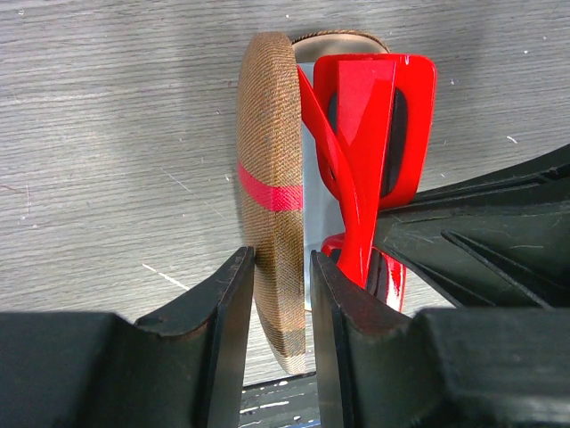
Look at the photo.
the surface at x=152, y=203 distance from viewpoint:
19.1 cm
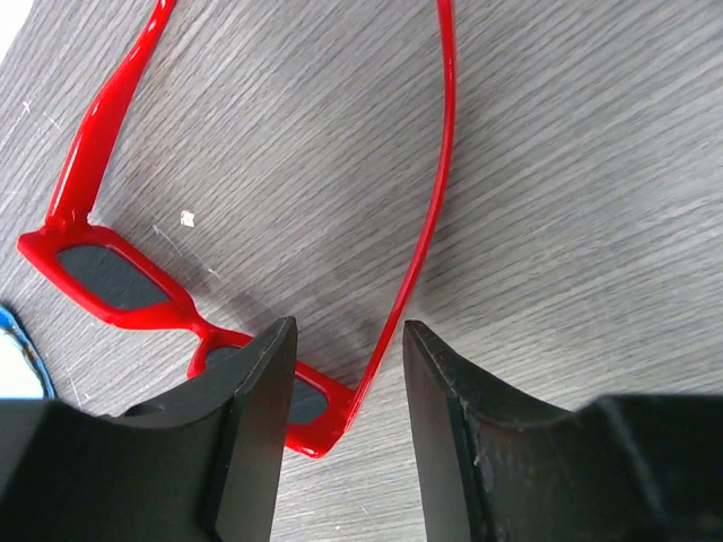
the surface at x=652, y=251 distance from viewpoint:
12.3 cm
